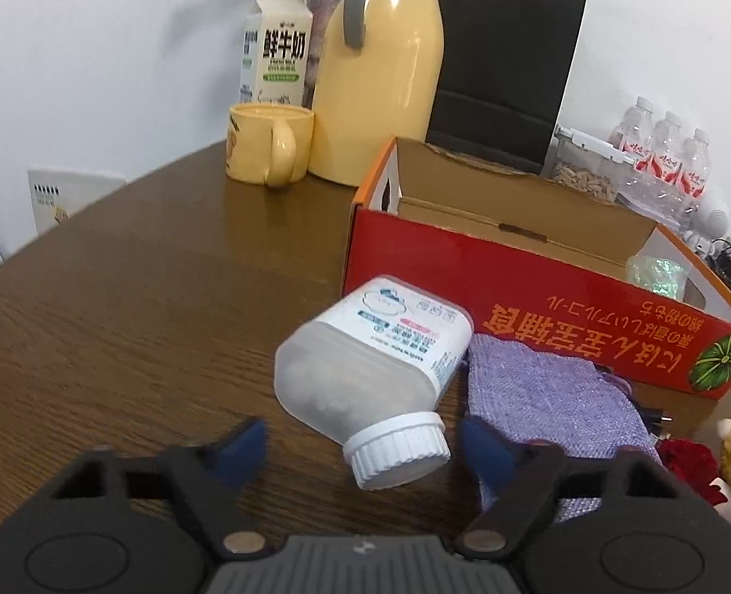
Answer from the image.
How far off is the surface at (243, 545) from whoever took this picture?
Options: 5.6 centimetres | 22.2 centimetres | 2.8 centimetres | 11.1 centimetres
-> 5.6 centimetres
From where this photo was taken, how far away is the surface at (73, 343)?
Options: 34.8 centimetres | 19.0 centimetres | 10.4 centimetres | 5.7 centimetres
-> 19.0 centimetres
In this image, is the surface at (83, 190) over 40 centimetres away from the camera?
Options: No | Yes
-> Yes
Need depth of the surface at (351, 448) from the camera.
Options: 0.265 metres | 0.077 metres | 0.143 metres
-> 0.143 metres
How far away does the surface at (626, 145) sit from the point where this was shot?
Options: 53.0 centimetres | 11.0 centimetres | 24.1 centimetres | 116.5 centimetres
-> 53.0 centimetres
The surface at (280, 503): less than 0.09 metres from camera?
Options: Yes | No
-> No
